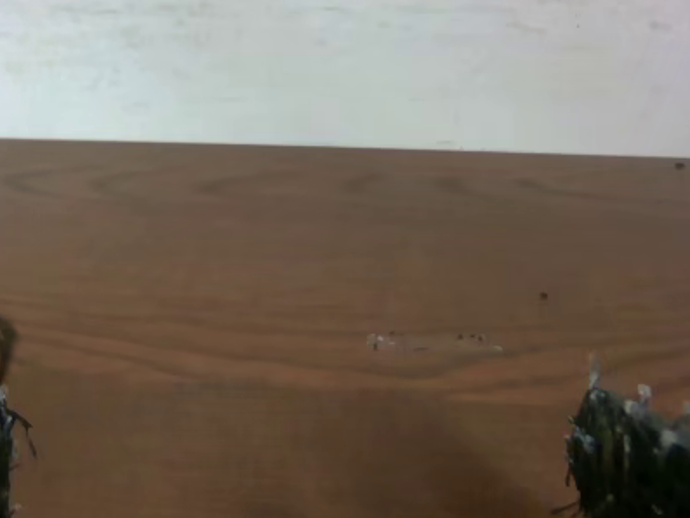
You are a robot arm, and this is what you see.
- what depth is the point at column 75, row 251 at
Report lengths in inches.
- Somewhere near 16.5in.
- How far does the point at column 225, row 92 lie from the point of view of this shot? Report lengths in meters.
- The camera is 0.560m from the point at column 225, row 92.
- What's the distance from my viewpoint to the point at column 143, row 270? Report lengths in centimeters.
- Maybe 40.4cm.
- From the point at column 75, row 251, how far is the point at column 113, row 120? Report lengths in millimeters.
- Looks like 216mm.
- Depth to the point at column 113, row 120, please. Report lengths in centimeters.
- It's about 57.6cm away.
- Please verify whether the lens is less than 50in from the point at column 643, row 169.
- Yes
